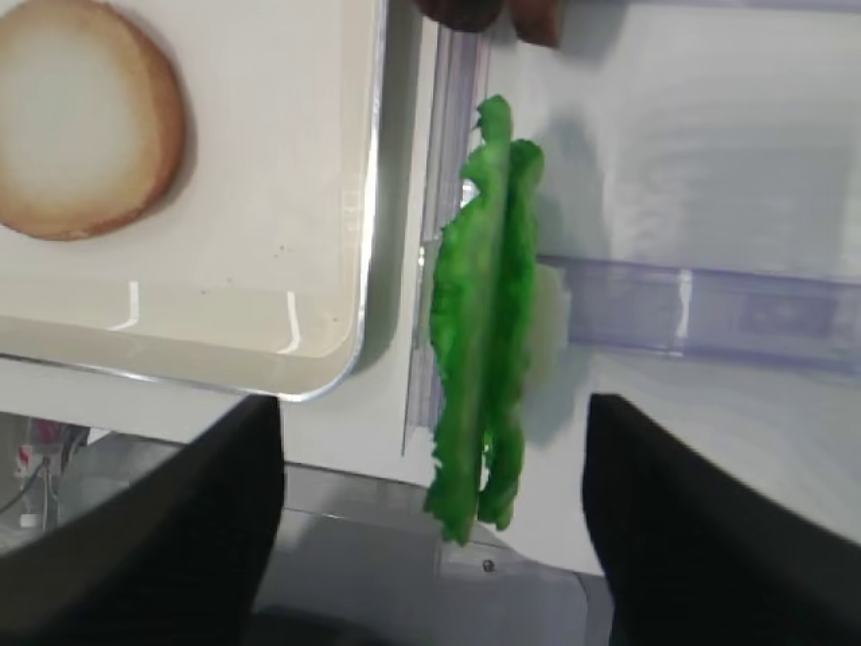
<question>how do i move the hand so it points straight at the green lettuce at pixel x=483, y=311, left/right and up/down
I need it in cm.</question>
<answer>Right: 1.1 centimeters; up: 1.4 centimeters.</answer>
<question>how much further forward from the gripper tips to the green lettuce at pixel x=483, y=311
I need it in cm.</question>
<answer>2.8 centimeters.</answer>
